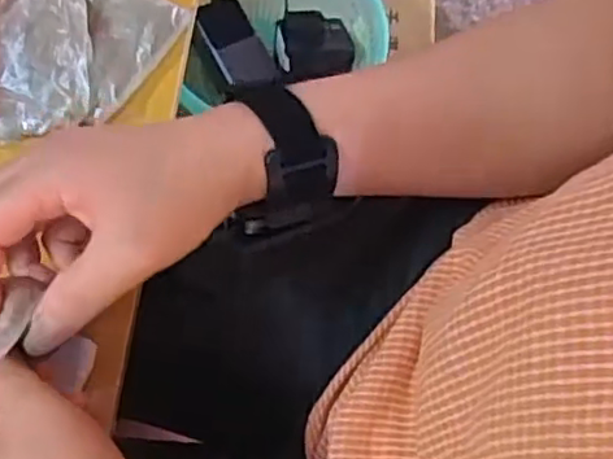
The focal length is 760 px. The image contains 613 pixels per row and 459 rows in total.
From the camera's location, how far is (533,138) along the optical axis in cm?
37.2

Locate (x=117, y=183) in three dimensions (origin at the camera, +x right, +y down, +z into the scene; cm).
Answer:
(-7.9, -1.9, 31.1)

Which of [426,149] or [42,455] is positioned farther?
[426,149]

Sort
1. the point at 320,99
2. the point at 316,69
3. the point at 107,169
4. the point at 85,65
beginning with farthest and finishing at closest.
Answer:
the point at 316,69 > the point at 85,65 > the point at 320,99 > the point at 107,169

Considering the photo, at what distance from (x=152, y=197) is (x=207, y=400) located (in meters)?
0.157

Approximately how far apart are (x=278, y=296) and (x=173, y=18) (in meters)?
0.174

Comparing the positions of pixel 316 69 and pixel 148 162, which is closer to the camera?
pixel 148 162

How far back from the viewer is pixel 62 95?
0.413 metres

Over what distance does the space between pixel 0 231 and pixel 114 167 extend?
0.055 meters

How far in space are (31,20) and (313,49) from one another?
40.1 centimetres

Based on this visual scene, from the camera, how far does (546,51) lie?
1.216 ft

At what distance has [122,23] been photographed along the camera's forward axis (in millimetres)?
436

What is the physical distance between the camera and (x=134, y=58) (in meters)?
0.433

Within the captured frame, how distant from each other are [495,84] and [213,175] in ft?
0.447

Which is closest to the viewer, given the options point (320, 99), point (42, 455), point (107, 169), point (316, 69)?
point (42, 455)

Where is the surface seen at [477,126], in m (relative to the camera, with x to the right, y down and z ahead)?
(0.077, -0.047, 0.370)

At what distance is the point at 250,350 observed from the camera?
1.405 feet

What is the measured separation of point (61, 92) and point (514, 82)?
0.232 m

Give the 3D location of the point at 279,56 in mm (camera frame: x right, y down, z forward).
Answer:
(-30, -175, 791)

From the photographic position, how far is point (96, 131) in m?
0.324

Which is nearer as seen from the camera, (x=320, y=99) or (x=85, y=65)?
(x=320, y=99)

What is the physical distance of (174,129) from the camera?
13.36 inches

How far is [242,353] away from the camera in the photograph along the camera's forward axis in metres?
0.428
